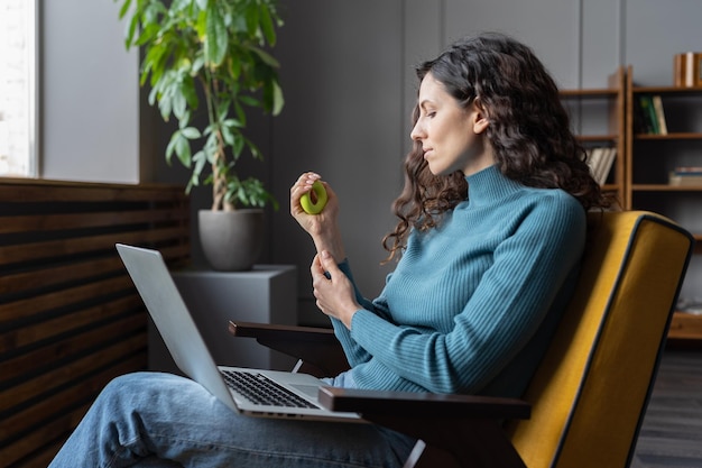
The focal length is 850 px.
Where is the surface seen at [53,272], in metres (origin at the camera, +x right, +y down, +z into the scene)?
(-0.97, 0.12, 2.76)

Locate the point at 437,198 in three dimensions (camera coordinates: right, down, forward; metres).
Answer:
(0.18, -0.07, 1.74)

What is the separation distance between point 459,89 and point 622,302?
49 cm

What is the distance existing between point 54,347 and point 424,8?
3.55m

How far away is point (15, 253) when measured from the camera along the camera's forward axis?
2.52m

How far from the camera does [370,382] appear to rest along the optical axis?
150 centimetres

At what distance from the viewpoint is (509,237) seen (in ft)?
4.46

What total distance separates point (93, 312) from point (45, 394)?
381 millimetres

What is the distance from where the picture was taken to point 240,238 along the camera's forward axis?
3.64 m

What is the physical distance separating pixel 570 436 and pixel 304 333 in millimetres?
651

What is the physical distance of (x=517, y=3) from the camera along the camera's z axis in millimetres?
5340

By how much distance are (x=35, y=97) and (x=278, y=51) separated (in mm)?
2429

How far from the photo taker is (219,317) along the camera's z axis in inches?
138

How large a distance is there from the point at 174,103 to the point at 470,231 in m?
2.16

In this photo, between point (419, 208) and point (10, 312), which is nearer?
point (419, 208)

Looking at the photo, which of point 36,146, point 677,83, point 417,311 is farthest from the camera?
point 677,83

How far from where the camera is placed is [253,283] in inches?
138

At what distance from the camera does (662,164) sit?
203 inches

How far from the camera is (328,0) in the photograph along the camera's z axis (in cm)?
556

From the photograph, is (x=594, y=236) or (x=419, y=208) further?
(x=419, y=208)

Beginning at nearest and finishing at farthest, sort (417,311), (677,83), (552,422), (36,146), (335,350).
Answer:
(552,422) → (417,311) → (335,350) → (36,146) → (677,83)

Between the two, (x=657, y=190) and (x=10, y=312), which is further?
(x=657, y=190)

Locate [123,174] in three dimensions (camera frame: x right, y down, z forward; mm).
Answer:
(-952, -249, 3568)
